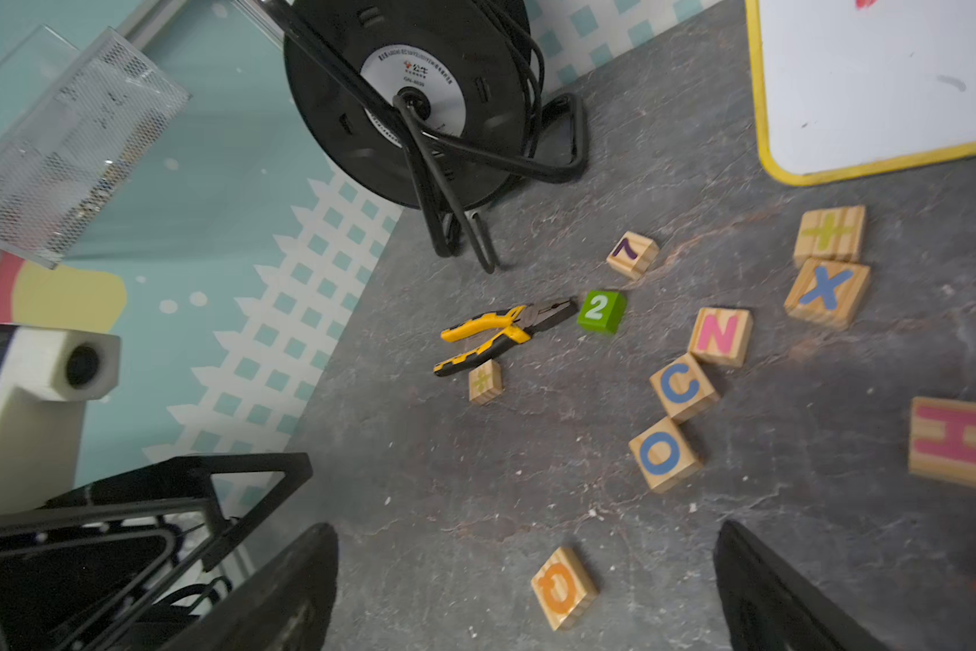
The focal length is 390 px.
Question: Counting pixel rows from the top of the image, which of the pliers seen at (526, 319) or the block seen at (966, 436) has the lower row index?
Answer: the pliers

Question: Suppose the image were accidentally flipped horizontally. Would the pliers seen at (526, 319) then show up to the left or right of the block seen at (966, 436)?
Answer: right

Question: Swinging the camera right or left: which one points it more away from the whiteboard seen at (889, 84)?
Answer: left

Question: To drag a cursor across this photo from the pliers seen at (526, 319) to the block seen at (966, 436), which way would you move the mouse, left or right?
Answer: right

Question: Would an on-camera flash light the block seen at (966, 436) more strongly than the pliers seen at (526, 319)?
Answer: yes

